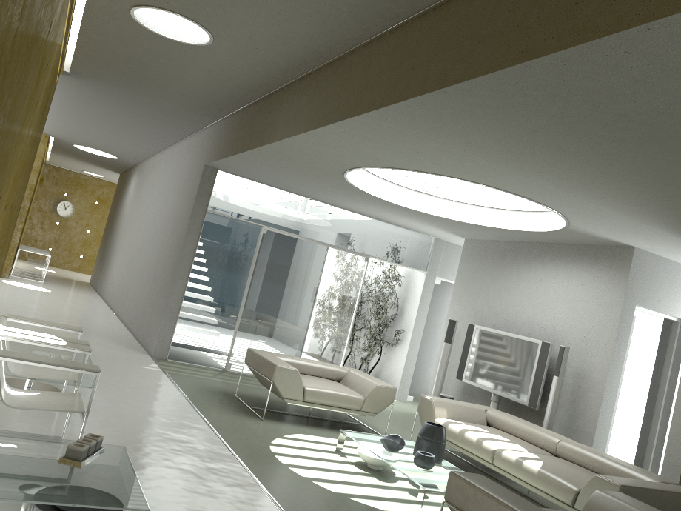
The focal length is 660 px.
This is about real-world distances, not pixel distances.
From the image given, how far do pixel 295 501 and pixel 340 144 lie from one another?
297 cm

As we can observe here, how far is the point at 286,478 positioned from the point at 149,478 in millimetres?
1102

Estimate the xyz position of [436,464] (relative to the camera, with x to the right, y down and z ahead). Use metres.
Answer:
(0.83, 1.81, 5.69)

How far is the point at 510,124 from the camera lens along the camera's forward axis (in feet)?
13.3

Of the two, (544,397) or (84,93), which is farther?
(84,93)

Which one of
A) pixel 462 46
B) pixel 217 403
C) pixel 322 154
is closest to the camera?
pixel 462 46

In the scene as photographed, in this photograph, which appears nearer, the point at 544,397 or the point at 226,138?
the point at 544,397

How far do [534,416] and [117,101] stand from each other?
6.97 m

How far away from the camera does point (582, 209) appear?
591 cm

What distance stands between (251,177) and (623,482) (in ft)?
20.0

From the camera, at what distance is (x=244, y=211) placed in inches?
367

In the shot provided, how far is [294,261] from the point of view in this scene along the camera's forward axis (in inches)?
380

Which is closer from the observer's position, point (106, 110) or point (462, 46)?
point (462, 46)

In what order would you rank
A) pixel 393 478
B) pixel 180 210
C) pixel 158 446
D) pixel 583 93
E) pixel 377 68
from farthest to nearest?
pixel 180 210 → pixel 393 478 → pixel 158 446 → pixel 377 68 → pixel 583 93

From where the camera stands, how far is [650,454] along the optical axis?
24.6 ft

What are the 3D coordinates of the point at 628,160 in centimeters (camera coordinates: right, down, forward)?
(185, -61, 417)

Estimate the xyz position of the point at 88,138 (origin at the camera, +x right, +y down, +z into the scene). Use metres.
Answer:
(-5.22, -2.43, 13.67)

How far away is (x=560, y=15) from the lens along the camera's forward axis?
116 inches

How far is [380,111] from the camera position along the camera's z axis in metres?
4.48

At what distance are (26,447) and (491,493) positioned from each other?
242 cm

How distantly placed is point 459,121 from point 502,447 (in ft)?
10.8

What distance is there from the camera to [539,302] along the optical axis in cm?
818

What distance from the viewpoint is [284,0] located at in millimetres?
4535
